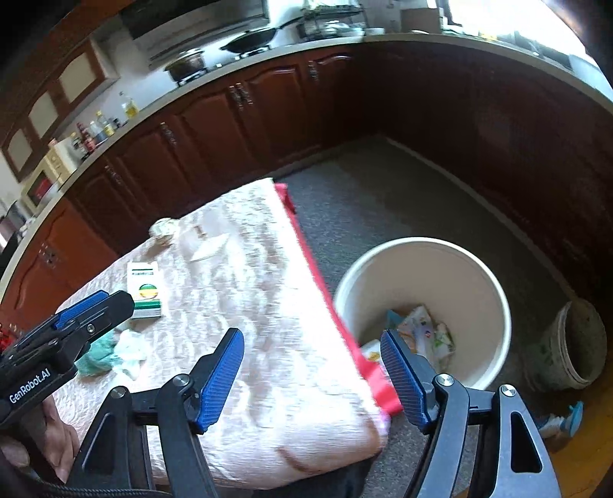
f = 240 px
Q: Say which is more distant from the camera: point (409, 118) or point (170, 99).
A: Point (409, 118)
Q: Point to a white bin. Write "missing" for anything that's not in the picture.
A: (494, 291)
